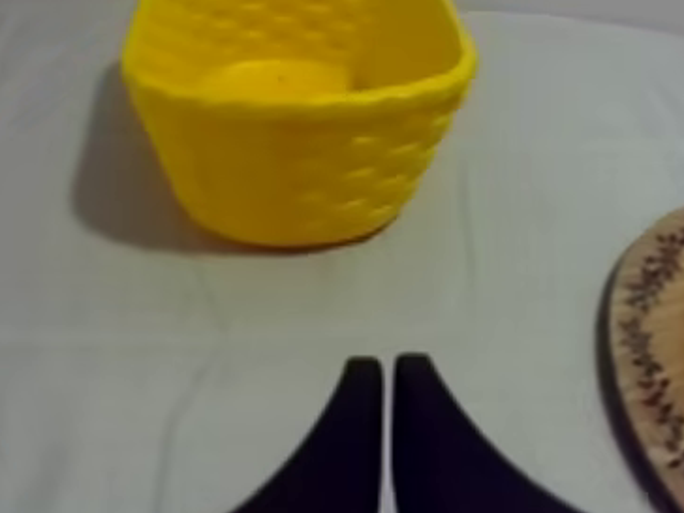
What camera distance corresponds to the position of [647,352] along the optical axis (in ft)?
1.261

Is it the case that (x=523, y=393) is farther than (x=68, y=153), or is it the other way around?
(x=68, y=153)

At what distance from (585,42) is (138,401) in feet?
1.891

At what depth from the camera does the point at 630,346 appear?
38.6cm

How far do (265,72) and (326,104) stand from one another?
21.8cm

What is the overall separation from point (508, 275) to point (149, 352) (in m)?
0.218

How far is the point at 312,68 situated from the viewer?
55.7 centimetres

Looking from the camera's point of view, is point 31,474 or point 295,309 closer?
point 31,474

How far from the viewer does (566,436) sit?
35.5cm

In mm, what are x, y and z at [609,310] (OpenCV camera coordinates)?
(163, 34, 423)

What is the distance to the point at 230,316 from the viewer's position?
401 millimetres

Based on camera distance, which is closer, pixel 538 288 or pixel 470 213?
pixel 538 288

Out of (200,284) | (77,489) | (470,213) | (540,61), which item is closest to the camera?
(77,489)

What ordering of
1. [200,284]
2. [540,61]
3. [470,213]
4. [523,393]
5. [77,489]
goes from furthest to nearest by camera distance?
[540,61], [470,213], [200,284], [523,393], [77,489]

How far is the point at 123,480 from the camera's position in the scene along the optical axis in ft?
1.052

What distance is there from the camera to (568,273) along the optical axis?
44.6 centimetres

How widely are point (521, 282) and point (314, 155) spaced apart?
15.6cm

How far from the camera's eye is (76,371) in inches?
14.31

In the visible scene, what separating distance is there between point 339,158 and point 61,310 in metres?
0.179

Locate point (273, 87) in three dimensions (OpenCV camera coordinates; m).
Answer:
(-0.053, -0.128, 0.541)

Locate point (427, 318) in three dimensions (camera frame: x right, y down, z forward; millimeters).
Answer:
(48, 35, 410)

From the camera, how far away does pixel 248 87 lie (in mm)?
534

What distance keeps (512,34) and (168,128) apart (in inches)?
17.33
